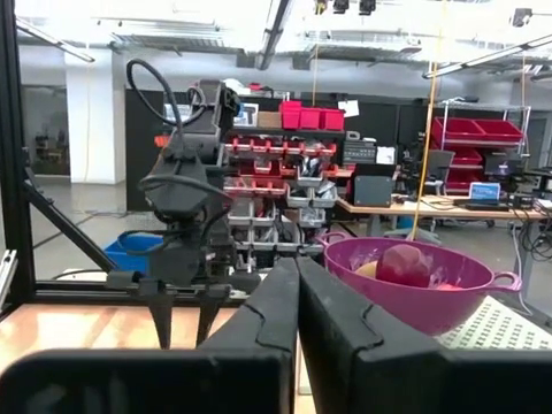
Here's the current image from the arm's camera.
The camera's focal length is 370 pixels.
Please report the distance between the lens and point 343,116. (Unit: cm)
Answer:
235.5cm
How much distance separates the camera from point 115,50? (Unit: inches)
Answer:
203.4in
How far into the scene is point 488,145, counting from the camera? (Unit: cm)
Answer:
492.6cm
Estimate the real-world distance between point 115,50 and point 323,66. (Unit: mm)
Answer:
2990mm
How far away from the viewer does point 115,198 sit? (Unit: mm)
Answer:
4925mm
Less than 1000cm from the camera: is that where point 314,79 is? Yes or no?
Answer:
Yes
